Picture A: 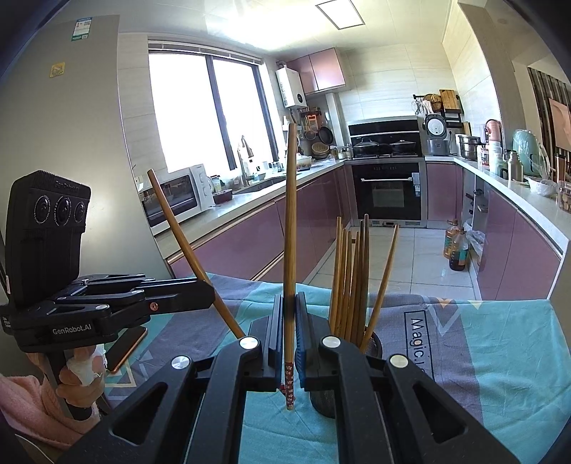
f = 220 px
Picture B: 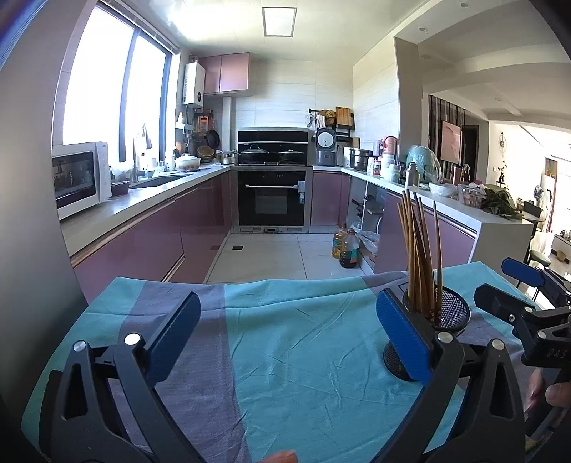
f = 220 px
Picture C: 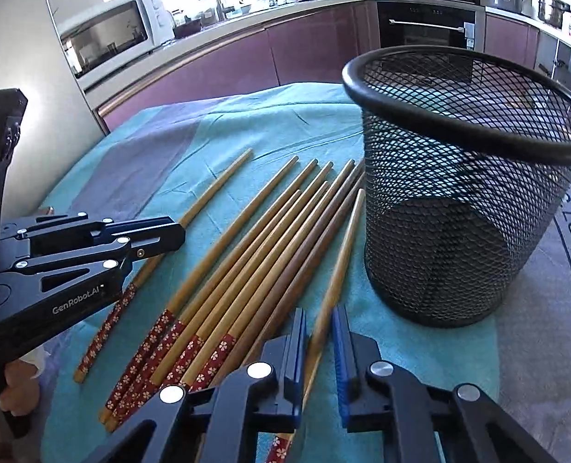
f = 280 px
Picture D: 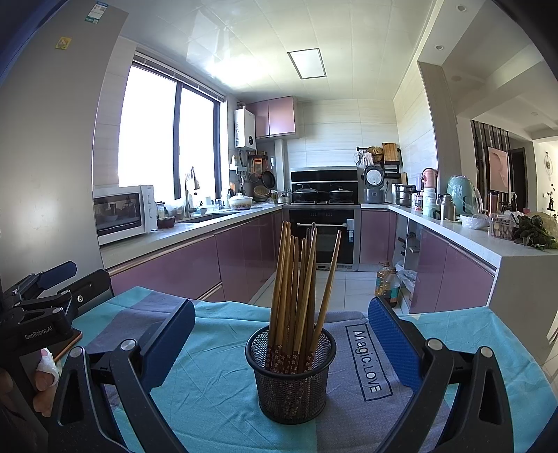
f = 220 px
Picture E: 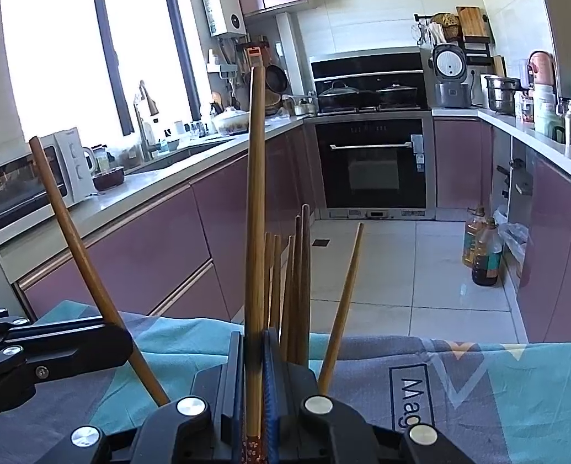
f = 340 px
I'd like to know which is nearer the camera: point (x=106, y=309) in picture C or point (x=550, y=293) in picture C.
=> Point (x=550, y=293) in picture C sits closer.
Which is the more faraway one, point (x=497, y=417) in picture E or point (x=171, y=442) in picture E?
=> That's point (x=497, y=417) in picture E.
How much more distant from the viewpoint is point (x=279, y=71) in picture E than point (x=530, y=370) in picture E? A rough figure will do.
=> Point (x=279, y=71) in picture E is 2.33 metres farther back.
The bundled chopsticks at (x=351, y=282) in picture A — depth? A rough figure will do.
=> It's roughly 0.22 metres from the lens.
